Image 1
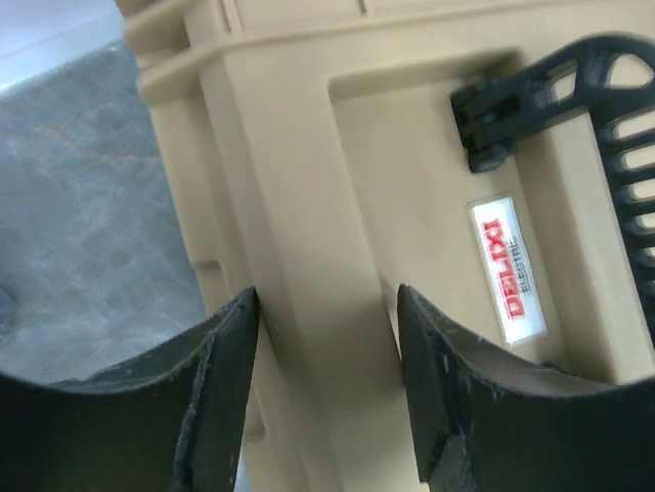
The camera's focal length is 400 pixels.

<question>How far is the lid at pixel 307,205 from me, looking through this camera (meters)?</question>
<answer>0.129 m</answer>
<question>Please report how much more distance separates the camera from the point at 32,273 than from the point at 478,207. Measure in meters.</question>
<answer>0.143 m</answer>
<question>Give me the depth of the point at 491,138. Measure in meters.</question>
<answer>0.148 m</answer>
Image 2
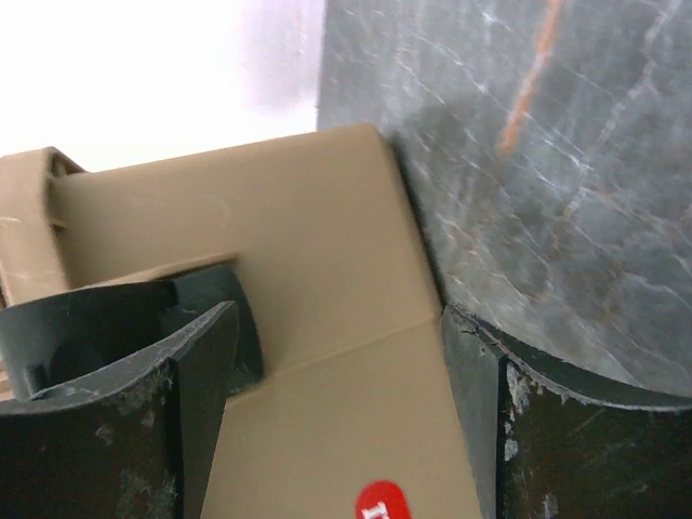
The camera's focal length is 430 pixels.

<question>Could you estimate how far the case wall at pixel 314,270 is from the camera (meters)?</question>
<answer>0.195 m</answer>
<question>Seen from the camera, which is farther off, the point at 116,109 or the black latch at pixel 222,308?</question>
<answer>The point at 116,109</answer>
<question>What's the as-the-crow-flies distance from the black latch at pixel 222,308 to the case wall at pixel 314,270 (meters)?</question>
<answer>0.065 m</answer>
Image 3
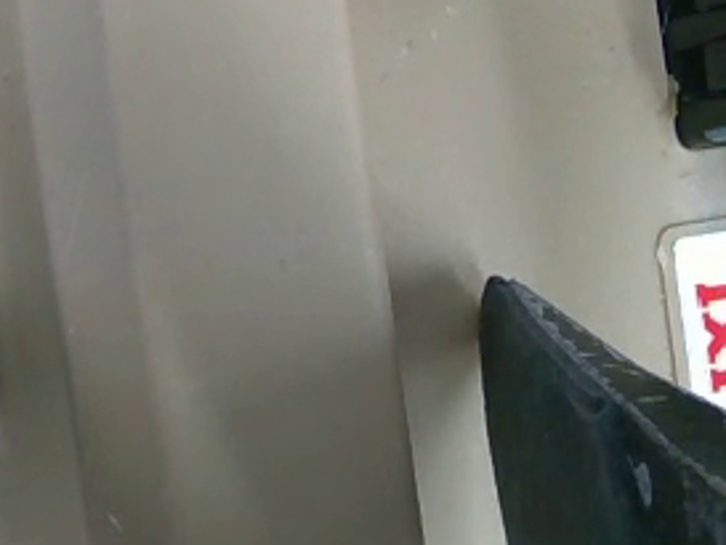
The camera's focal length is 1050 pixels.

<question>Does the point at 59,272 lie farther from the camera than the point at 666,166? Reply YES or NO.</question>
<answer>NO</answer>
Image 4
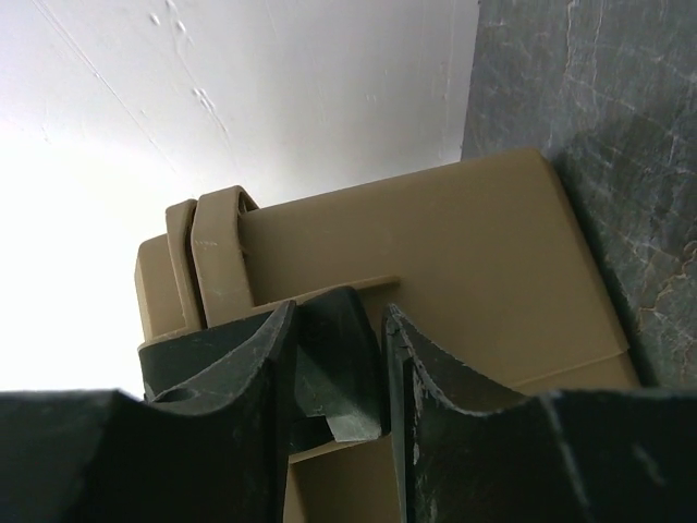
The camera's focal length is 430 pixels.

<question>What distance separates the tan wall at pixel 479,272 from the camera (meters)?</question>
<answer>0.194 m</answer>
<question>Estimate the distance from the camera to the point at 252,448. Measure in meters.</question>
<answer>0.069 m</answer>
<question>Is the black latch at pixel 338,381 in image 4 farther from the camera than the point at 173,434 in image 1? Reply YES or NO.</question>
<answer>YES</answer>
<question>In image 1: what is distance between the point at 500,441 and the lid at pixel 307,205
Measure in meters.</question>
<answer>0.088 m</answer>
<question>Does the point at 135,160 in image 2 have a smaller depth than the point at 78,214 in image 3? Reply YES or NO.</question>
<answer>NO</answer>
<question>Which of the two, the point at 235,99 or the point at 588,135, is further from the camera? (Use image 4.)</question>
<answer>The point at 235,99</answer>
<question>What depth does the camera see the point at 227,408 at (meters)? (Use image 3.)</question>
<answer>0.140 m</answer>
